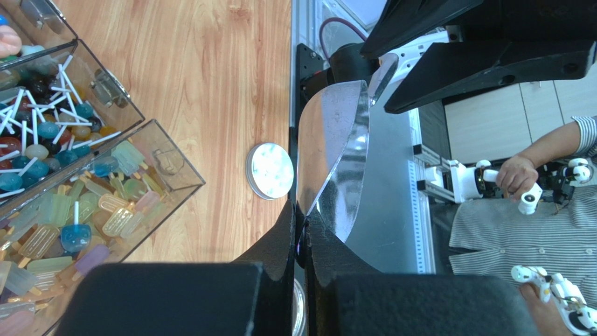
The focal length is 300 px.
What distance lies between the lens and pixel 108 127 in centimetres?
30.0

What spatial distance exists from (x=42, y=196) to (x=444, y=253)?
38.01 inches

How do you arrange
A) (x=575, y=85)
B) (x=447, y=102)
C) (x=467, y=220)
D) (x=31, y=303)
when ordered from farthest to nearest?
(x=447, y=102), (x=575, y=85), (x=467, y=220), (x=31, y=303)

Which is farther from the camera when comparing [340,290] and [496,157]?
[496,157]

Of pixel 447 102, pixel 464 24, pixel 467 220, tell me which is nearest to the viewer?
pixel 464 24

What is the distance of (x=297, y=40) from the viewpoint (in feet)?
1.912

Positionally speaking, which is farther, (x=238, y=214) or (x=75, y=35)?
(x=238, y=214)

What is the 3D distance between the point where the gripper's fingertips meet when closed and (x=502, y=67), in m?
0.165

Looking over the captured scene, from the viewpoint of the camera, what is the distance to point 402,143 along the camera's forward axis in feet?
2.802

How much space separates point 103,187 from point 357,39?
67.9 cm

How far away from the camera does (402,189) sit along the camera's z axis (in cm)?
79.9

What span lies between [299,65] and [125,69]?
304mm

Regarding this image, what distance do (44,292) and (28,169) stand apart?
0.099 m

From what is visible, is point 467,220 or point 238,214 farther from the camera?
point 467,220

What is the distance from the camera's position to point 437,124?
3826 mm

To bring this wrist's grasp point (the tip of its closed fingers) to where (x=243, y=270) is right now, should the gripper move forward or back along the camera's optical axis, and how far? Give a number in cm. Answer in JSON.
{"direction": "back", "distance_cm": 11.6}

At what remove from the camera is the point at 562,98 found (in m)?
3.295

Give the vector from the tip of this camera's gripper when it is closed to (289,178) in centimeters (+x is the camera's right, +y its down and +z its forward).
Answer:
(-2.0, -0.6, 33.1)

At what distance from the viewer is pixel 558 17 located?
0.594ft

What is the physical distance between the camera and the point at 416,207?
2.771 ft

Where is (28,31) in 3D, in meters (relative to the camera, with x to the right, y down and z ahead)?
(-0.235, -0.119, 0.258)

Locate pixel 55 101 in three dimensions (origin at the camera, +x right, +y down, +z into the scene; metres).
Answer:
(-0.218, -0.061, 0.265)

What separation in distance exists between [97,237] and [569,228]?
968mm

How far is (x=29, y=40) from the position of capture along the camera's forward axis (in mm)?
262

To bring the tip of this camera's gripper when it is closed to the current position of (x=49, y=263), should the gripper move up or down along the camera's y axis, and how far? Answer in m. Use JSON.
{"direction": "down", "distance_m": 0.056}

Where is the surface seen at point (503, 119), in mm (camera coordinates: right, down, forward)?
(2426, -625, 3626)

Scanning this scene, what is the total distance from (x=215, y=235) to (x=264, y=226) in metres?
0.081
